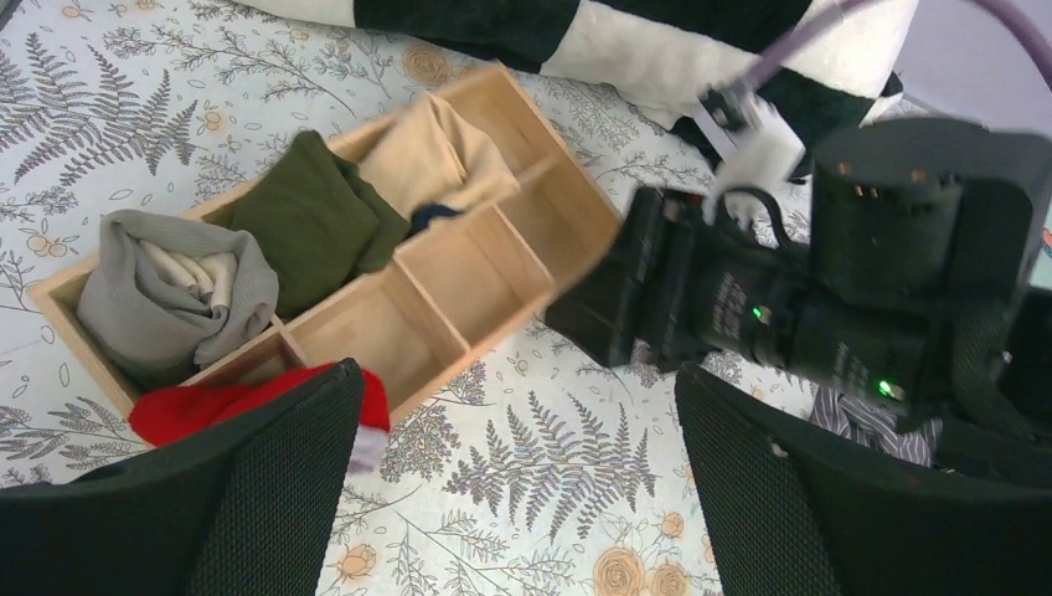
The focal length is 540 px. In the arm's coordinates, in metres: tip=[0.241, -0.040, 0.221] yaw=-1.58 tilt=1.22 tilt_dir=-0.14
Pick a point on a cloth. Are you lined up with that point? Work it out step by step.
Cloth: pixel (163, 332)
Spot straight below the gripper: (411, 433)
Gap right in the image ~ -0.127 m
Gap up in the image ~ 0.036 m
Image right, in the arm's axes = (cos(yaw), sin(yaw)) = (cos(-1.58), sin(-1.58)) = (-0.009, -1.000)
Image up, in the arm's axes = (-sin(yaw), cos(yaw)) = (1.000, -0.009)
Move = gap right * image right + gap up * image up = -0.127 * (-0.009, -1.000) + 0.036 * (1.000, -0.009) = (0.037, 0.127) m
Goal = tip + move = (0.241, -0.040) + (0.037, 0.127) = (0.278, 0.087) m
Distance to move = sqrt(0.037**2 + 0.127**2) = 0.132 m
Lined up (within 0.02 m)? 0.132 >= 0.02, so no
